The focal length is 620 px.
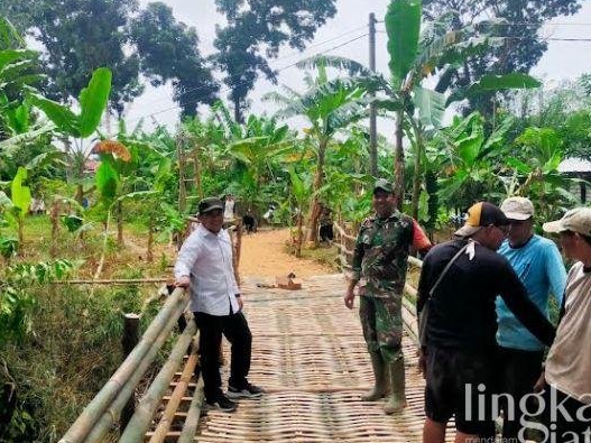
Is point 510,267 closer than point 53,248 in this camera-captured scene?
Yes

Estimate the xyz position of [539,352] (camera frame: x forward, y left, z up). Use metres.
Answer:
(2.66, -1.07, -0.57)

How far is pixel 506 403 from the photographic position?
275 centimetres

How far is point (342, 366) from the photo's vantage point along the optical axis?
496cm

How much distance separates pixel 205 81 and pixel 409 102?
25023 mm

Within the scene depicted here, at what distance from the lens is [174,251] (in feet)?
39.1

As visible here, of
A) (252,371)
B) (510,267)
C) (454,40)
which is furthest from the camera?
(454,40)

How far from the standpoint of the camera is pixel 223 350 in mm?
5360

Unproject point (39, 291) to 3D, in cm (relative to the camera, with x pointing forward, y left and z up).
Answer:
(585, 236, -64)

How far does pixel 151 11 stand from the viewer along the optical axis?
100 feet

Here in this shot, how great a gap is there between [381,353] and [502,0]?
98.9ft

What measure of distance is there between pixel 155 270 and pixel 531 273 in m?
7.05

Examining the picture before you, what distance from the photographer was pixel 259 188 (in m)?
16.3

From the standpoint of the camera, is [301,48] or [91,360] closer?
[91,360]

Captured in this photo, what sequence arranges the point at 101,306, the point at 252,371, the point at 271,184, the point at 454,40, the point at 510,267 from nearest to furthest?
the point at 510,267 → the point at 252,371 → the point at 101,306 → the point at 454,40 → the point at 271,184

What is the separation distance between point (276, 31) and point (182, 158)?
24210 mm

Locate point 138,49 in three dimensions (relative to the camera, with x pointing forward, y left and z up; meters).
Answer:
(30.53, 7.61, 8.33)

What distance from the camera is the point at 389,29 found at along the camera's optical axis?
8152mm

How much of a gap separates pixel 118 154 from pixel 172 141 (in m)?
9.26

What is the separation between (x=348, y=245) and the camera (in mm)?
10500

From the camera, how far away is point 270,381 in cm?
459

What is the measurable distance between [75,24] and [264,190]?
1559 centimetres

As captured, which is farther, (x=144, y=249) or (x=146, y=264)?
(x=144, y=249)
